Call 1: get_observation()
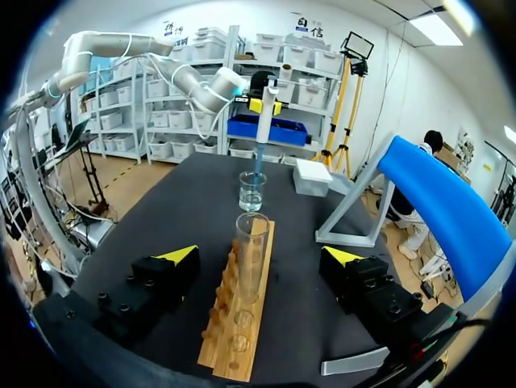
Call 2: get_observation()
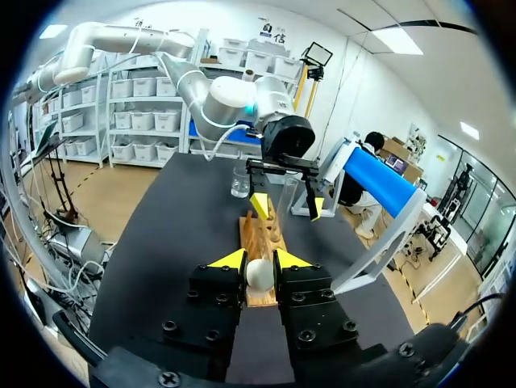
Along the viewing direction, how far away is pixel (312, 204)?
28.3 cm
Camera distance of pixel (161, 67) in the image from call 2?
43.4 cm
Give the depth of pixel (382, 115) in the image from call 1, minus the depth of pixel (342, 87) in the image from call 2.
-32.3 cm
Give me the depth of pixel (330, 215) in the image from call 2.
55.9 cm
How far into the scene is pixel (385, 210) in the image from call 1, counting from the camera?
29.6 cm
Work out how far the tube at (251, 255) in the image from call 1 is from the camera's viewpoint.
10.5 cm
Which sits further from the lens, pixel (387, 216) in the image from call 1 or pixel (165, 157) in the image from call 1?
pixel (165, 157) in the image from call 1
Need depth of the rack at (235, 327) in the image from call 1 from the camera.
13.0 cm
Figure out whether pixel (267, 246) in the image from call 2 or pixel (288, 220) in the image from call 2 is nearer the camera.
pixel (267, 246) in the image from call 2
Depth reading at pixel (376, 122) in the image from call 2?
256.2 cm
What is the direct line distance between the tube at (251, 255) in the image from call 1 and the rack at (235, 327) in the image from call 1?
10.4 cm
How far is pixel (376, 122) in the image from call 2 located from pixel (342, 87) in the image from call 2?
107.0 cm
